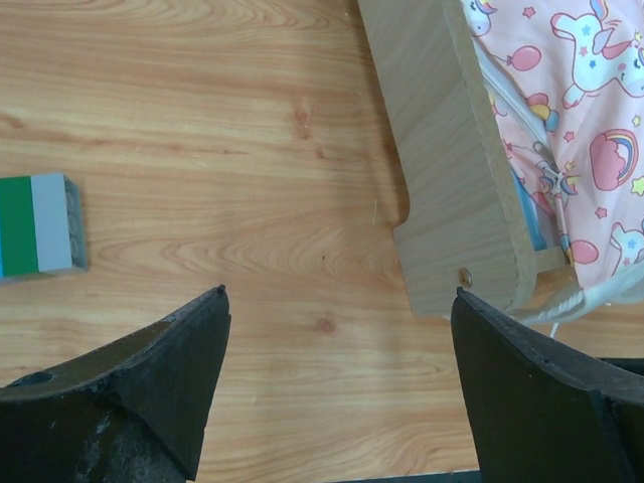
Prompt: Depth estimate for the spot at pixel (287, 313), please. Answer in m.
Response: 0.34 meters

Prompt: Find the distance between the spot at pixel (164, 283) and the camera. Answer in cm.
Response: 32 centimeters

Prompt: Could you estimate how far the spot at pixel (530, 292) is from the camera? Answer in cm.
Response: 22 centimeters

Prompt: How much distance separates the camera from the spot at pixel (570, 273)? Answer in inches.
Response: 10 inches

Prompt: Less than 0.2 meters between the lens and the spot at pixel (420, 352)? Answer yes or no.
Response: No

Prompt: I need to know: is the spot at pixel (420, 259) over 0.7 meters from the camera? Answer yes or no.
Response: No

